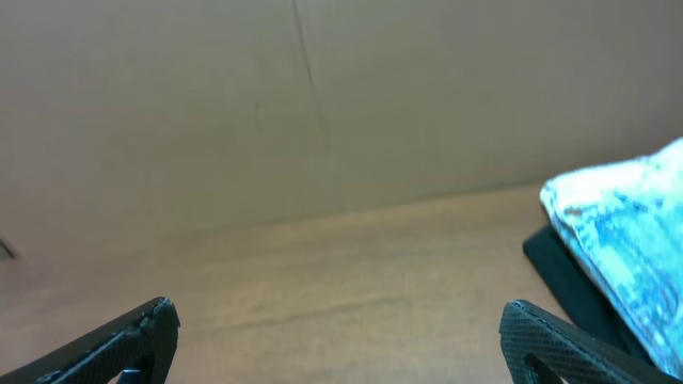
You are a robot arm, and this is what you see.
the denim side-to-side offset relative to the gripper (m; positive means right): 0.286
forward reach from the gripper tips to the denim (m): 0.251
